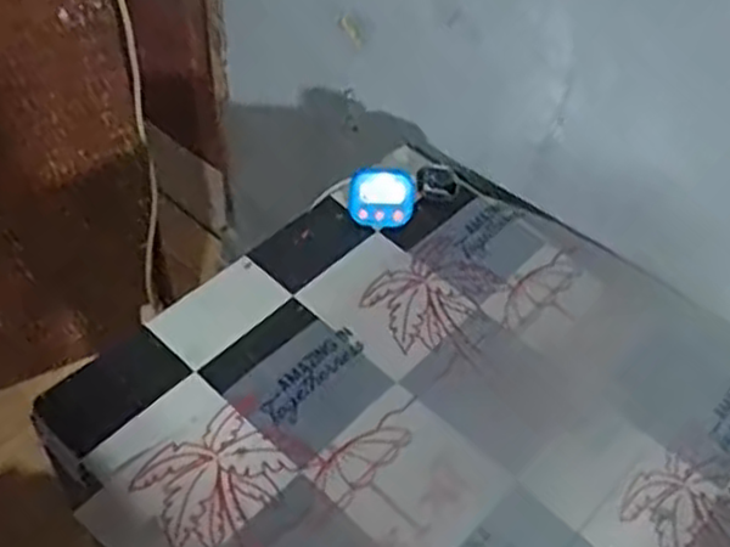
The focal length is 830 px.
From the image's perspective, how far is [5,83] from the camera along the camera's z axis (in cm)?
113.7

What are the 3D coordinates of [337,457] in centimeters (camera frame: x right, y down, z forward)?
(-2.4, 16.4, 74.2)

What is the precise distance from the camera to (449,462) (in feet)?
2.449

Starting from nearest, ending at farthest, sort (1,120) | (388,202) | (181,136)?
(388,202) → (1,120) → (181,136)

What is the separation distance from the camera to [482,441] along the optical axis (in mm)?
763

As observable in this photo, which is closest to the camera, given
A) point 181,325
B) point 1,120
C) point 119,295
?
point 181,325

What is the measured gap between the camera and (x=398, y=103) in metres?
1.134

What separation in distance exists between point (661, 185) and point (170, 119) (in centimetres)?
101.7

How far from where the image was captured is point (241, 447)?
734 mm

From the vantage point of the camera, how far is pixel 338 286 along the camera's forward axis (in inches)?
33.82

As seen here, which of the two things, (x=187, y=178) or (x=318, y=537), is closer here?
(x=318, y=537)

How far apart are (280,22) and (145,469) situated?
0.743 meters

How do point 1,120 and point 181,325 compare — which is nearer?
point 181,325

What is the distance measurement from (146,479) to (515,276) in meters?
0.429

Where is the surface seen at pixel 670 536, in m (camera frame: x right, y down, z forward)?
(0.266, 0.229, 0.721)

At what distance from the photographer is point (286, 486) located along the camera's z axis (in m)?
0.721

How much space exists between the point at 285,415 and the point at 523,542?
9.30 inches

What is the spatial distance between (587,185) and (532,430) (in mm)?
319

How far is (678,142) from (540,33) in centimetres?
18.1

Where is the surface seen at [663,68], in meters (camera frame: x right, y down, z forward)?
(0.298, -0.204, 0.826)

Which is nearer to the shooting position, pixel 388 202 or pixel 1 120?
pixel 388 202

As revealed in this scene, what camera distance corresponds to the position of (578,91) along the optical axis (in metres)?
0.888

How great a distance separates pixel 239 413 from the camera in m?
0.753
